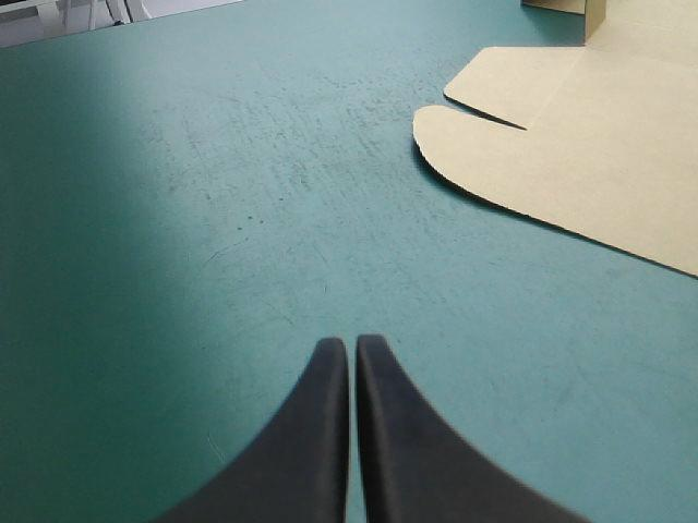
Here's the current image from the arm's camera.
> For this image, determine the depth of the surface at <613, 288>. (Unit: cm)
~34.6 cm.
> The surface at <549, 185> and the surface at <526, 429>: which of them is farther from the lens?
The surface at <549, 185>.
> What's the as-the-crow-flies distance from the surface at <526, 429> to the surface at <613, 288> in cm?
~12.1 cm.
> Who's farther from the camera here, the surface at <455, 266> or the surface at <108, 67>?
The surface at <108, 67>.
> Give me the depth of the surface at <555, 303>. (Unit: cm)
~33.9 cm.
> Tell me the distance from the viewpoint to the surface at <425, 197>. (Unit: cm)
~41.8 cm.
